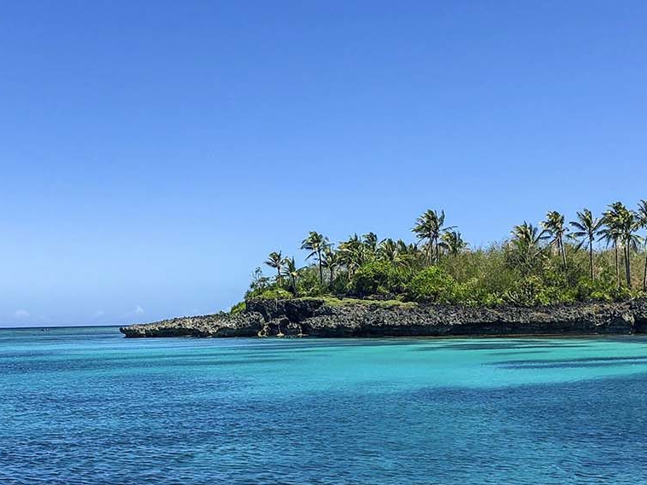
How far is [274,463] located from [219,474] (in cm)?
239

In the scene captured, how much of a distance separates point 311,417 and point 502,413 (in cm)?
981

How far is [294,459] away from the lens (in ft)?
88.9

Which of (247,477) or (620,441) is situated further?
(620,441)

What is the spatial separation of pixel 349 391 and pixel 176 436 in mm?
19173

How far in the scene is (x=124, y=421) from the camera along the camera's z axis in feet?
127

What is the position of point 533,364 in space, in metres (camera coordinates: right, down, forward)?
(19.40, 11.45, 69.25)

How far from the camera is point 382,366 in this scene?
71.3 m

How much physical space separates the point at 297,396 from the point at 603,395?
18.7 metres

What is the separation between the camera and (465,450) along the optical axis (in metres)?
28.5

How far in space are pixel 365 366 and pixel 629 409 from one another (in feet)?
119

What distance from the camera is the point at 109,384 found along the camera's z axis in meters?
60.6

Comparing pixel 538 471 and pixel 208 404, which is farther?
pixel 208 404

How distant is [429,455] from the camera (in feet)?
90.6

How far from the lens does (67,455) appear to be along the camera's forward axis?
29.1 m

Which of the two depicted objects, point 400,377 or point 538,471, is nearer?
point 538,471

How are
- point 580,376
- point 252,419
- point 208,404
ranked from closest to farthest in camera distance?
point 252,419 → point 208,404 → point 580,376

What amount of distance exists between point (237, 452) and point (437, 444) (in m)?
8.02

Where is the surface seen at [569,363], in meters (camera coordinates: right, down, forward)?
(22.60, 11.31, 68.97)

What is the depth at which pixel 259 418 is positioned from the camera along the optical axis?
38058 mm

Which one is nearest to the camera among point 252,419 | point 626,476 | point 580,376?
point 626,476

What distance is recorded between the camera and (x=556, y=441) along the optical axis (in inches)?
1179

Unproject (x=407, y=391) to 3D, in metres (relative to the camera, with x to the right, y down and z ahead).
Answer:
(5.61, 10.07, 49.62)
